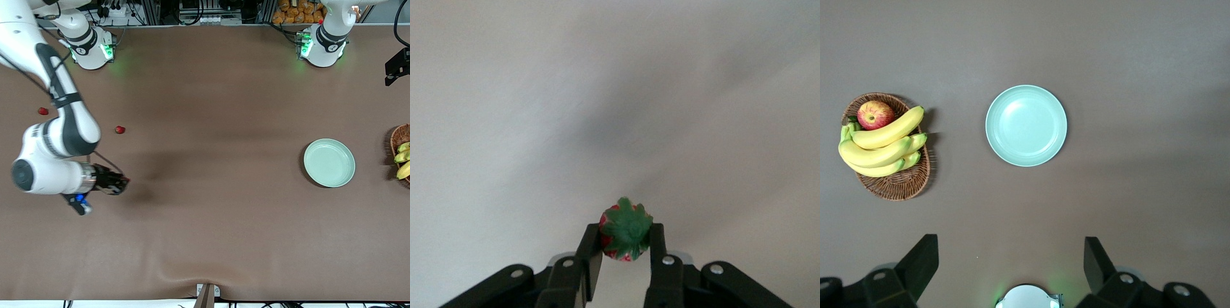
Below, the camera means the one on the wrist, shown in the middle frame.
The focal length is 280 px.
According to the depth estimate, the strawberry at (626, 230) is 14.4 centimetres from the camera.
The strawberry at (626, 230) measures 2.6 centimetres across.
